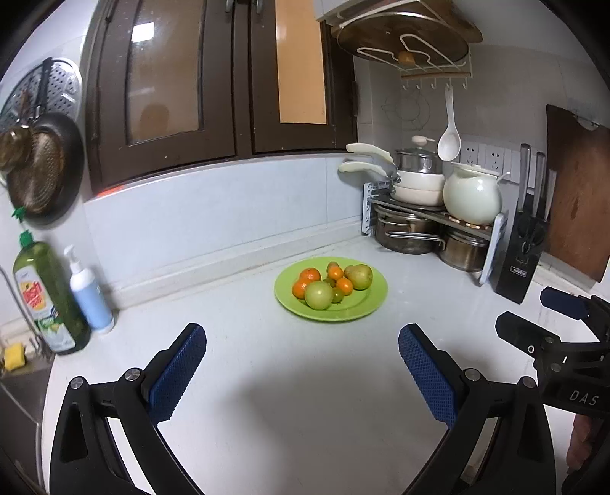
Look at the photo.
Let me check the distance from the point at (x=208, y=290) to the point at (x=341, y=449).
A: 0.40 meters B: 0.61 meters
A: 0.40 meters

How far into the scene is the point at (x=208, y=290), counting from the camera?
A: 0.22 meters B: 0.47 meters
B: 0.47 meters

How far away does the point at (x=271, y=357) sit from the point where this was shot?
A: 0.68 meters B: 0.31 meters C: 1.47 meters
B: 0.31 meters

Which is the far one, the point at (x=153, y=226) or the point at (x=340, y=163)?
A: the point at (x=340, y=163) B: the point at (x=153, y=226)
A: the point at (x=340, y=163)

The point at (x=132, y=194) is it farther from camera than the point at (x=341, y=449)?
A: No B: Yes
B: Yes

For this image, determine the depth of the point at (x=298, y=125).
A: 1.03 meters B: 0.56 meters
B: 0.56 meters

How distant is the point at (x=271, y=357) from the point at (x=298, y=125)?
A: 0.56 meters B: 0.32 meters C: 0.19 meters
A: 0.56 meters

